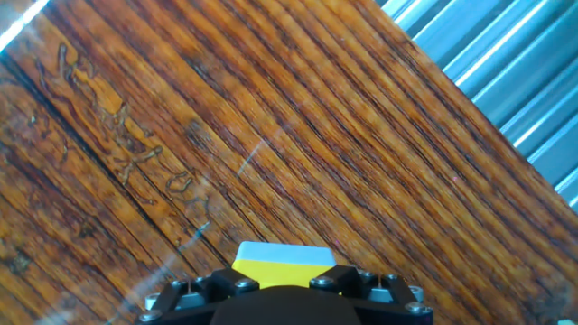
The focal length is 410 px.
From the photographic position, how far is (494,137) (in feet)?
1.251

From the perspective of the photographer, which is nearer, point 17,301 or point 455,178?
point 455,178

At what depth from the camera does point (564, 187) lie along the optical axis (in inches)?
15.22

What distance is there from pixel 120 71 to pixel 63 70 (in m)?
0.053

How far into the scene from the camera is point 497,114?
1.245 feet

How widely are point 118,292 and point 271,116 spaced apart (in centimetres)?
23.2

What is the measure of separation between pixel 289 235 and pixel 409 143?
145mm

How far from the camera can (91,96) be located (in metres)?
0.385

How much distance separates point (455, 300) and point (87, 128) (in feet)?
1.285

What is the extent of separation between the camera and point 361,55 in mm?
375

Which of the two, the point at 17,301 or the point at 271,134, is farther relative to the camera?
the point at 17,301

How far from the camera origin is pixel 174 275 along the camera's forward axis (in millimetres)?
405

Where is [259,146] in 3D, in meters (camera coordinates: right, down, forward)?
(-0.031, -0.011, 0.388)

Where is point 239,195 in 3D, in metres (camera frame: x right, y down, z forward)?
(-0.050, 0.036, 0.394)

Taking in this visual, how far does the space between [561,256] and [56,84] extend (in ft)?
1.664

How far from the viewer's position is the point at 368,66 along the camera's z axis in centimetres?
37.6

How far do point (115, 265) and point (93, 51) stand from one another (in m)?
0.207

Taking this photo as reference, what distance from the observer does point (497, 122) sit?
38.0cm

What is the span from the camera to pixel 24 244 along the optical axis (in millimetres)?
404

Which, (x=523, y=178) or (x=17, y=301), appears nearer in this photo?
(x=523, y=178)

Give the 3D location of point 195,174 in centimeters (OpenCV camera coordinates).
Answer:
(-9.3, 1.5, 39.2)
